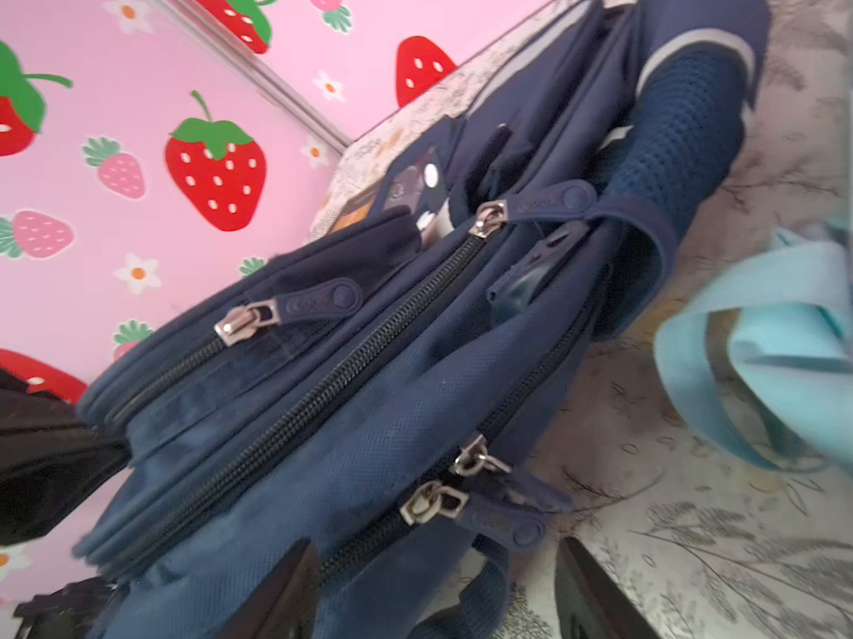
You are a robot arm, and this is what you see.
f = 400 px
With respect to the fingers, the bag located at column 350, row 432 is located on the left.
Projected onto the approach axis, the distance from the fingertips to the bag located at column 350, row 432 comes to 43 millimetres.
